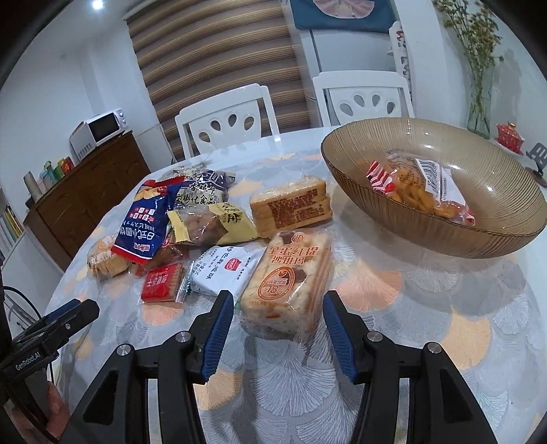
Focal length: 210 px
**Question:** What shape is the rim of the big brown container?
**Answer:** Rounded, like an oval

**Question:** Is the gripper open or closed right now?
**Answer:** Open

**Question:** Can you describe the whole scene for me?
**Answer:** A pile of packaged items, many of them in shiny wrappers, sits on a pale table next to a big brown bowl with another packet in it. White chairs stand behind the table, with a striped blind and a wooden cabinet in the background. Black gripper parts reach in from the bottom of the view.

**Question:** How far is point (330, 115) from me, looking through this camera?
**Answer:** The photo places point (330, 115) at a depth of 585 mm.

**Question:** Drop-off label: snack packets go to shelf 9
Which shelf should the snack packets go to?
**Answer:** The snack packets should go to shelf 9.

